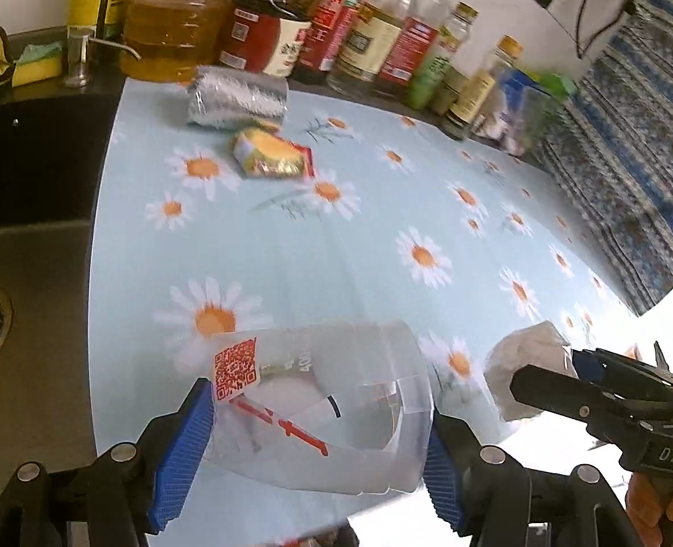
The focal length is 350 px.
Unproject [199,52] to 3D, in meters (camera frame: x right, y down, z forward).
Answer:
(-0.146, -0.251, 0.314)

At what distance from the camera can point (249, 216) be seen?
0.243m

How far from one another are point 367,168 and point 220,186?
0.158 m

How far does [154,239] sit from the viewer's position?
200 millimetres

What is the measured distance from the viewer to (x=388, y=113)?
0.466 m

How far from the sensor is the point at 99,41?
0.756ft

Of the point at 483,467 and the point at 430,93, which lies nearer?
the point at 483,467

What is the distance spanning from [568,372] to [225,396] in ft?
0.525

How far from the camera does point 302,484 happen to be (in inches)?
4.22

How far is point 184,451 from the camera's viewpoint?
0.077m

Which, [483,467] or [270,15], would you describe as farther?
[270,15]

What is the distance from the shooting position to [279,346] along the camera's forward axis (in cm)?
12.2

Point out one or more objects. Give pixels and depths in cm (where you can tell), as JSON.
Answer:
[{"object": "worktop", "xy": [366, 236], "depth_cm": 28.2}, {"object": "foil roll", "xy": [238, 96], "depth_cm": 25.8}, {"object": "clear cup", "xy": [326, 406]}, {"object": "wrapper", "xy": [272, 153], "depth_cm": 26.7}]

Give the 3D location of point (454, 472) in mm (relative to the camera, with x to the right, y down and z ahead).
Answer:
(29, 46, 69)

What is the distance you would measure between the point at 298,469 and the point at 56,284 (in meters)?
0.393

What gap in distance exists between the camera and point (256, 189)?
26.3 cm

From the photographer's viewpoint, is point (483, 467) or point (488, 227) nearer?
point (483, 467)

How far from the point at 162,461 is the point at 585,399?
15.8 centimetres
